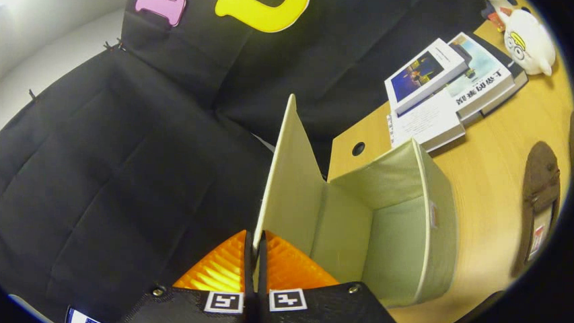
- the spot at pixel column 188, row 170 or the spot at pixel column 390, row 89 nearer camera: the spot at pixel column 390, row 89
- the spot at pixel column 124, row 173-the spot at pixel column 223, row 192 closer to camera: the spot at pixel column 124, row 173
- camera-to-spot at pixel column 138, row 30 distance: 29.3 inches
